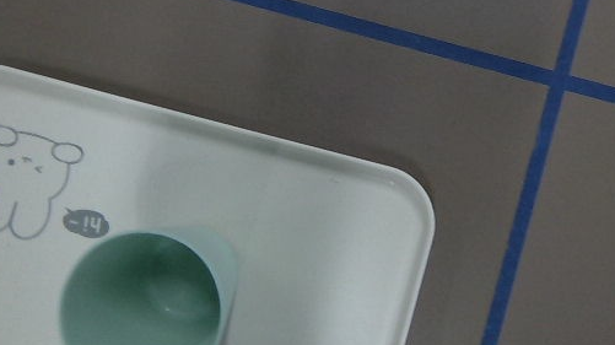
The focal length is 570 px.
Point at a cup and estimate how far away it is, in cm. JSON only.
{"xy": [147, 297], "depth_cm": 33.7}
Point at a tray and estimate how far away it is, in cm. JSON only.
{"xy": [70, 166], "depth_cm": 34.7}
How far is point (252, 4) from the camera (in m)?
0.358
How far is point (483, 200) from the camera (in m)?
0.353
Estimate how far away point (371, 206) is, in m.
0.349
